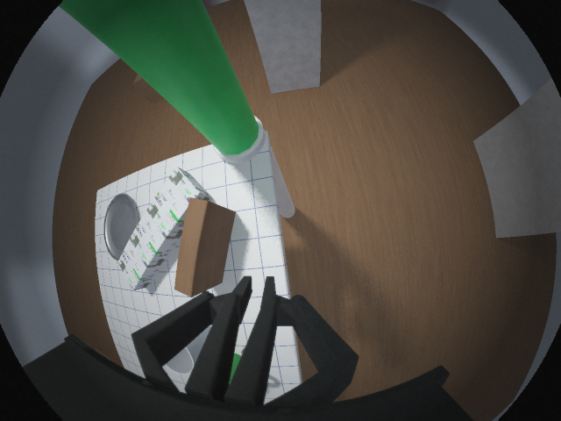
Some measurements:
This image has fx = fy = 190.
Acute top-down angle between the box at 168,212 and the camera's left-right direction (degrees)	48
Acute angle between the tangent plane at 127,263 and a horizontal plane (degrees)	0
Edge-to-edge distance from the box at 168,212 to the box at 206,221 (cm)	2.3
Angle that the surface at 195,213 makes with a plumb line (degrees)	90
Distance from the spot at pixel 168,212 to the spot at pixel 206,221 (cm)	10.2
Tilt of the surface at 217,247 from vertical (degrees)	0
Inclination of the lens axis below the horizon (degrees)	79
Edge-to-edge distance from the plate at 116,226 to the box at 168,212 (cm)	0.8
